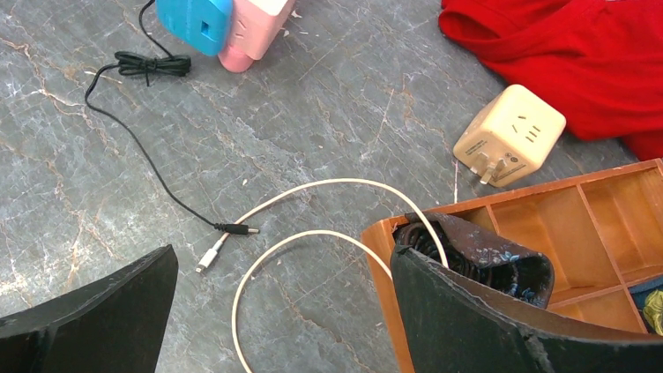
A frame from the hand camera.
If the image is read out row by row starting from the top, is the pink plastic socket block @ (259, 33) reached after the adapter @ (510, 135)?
No

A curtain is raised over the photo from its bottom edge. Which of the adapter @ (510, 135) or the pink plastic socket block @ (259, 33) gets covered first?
The adapter

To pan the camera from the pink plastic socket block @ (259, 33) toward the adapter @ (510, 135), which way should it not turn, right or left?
Left

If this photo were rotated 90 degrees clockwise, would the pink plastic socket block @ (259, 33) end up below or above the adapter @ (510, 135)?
Above

